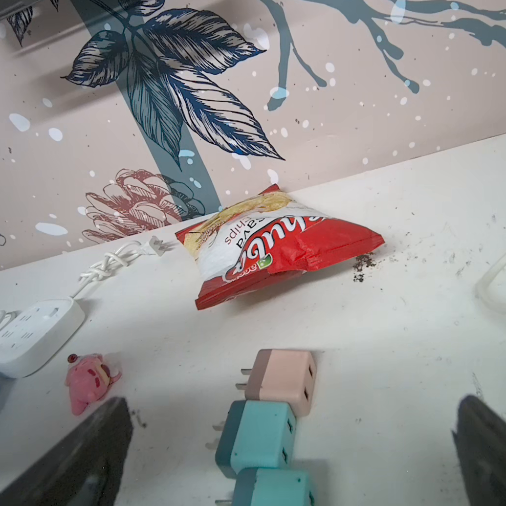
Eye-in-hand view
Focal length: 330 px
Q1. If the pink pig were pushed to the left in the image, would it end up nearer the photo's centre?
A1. no

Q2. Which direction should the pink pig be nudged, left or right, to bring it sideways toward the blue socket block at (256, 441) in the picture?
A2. right

